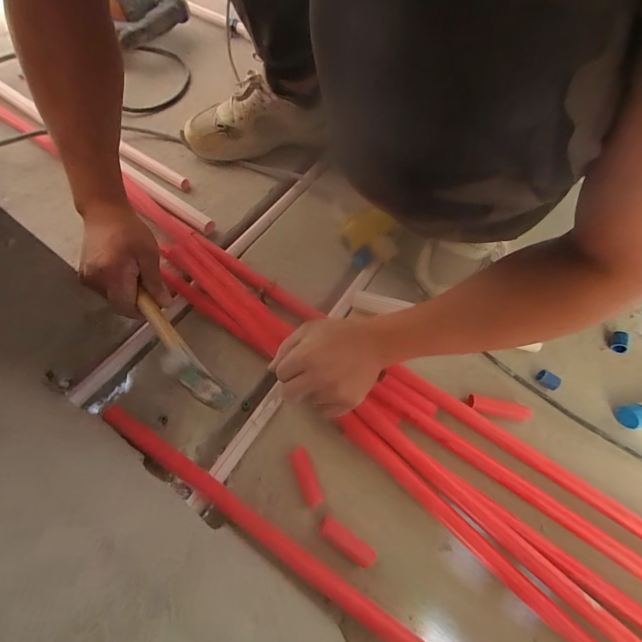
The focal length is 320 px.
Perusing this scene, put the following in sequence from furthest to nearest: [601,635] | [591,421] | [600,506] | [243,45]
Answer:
[243,45]
[591,421]
[600,506]
[601,635]

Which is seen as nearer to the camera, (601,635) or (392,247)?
(601,635)

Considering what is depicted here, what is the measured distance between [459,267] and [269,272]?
270 mm

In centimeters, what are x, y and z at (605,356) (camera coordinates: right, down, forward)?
(40.0, 5.0, 45.3)

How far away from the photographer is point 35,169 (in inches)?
21.84

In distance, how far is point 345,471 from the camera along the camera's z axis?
0.364 meters

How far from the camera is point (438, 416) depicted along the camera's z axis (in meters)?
0.384

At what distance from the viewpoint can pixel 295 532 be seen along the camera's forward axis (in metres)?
0.339

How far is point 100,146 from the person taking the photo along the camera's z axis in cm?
34.8

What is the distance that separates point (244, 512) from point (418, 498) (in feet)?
0.616

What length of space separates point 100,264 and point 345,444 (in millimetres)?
328

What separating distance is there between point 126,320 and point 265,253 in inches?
8.58

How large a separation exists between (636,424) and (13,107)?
1.148 meters

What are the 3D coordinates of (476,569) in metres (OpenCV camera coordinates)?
(0.163, 0.261, 0.338)

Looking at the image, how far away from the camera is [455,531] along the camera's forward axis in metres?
0.333

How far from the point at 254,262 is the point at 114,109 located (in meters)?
0.235

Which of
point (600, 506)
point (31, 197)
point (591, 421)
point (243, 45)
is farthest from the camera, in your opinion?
point (243, 45)

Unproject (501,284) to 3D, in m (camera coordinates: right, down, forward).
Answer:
(0.174, -0.035, 0.311)

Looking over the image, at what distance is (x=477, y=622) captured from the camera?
1.068 ft

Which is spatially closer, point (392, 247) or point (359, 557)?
point (359, 557)

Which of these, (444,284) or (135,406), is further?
(444,284)

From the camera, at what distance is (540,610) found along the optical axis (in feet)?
1.029

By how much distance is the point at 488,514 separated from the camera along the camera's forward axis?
1.103 feet
